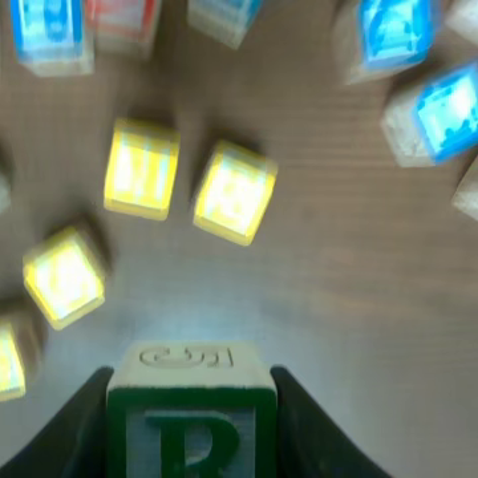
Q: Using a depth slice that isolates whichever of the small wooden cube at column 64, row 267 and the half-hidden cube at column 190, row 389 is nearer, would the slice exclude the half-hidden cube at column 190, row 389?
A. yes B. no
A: B
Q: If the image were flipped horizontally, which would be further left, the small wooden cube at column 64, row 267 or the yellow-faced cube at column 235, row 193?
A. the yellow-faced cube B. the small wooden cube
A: A
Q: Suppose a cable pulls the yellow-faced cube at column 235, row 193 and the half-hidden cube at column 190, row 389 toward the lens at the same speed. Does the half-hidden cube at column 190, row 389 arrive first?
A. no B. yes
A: B
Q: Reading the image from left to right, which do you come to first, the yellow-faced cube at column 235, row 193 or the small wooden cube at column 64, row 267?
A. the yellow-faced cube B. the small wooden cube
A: B
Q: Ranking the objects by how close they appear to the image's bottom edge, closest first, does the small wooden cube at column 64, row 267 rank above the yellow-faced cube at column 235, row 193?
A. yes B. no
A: A
